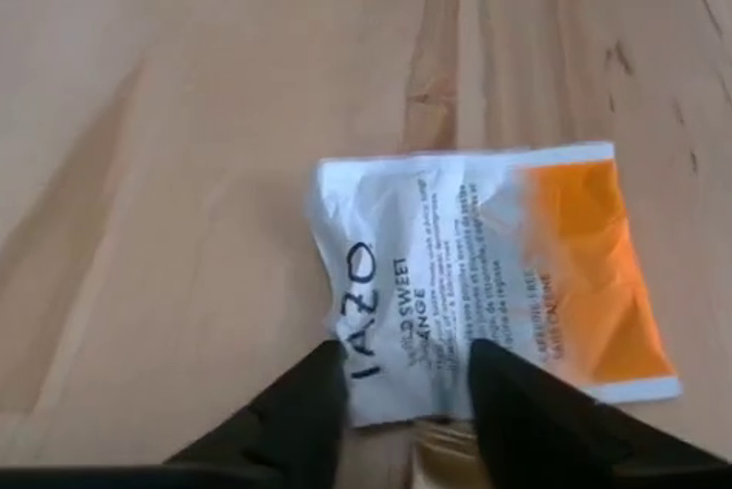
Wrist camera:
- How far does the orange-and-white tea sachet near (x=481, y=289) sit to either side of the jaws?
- right by 1.1 centimeters
